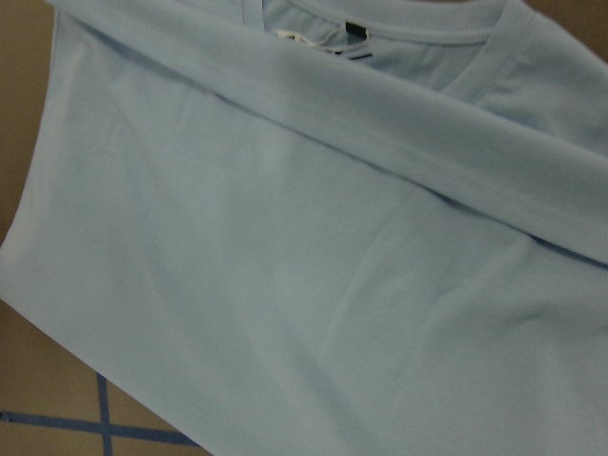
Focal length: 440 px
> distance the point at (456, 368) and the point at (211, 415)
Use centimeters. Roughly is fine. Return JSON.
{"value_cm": 18}
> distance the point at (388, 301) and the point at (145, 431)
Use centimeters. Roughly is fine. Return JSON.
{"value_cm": 23}
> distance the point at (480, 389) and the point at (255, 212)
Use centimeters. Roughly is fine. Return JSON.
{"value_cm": 19}
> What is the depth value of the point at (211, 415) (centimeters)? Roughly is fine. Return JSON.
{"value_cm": 33}
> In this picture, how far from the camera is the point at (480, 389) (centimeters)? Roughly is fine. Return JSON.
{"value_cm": 26}
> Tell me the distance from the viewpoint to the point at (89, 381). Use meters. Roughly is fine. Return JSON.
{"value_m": 0.37}
